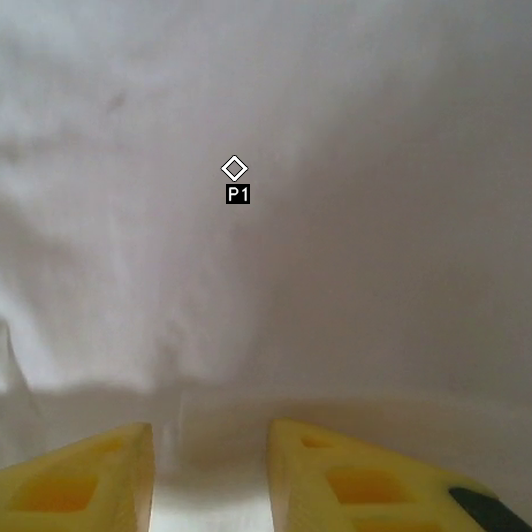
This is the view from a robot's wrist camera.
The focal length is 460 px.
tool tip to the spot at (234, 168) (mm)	76
